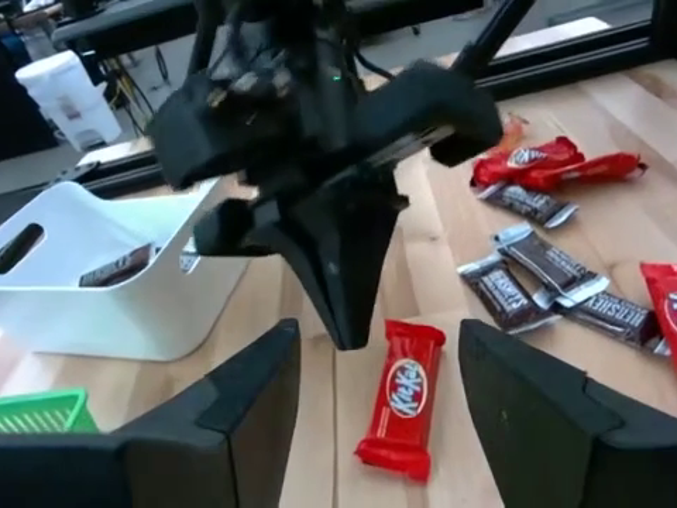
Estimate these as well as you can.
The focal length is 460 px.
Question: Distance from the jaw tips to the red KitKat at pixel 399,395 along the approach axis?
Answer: 10.7 centimetres

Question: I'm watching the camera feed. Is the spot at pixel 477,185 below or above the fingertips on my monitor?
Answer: Above

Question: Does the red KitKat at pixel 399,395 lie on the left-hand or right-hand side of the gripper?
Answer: Right

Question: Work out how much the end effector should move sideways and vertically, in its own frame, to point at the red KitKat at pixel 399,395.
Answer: 2.1 centimetres to the right and 9.6 centimetres down

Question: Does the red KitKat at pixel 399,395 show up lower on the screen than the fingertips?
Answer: Yes

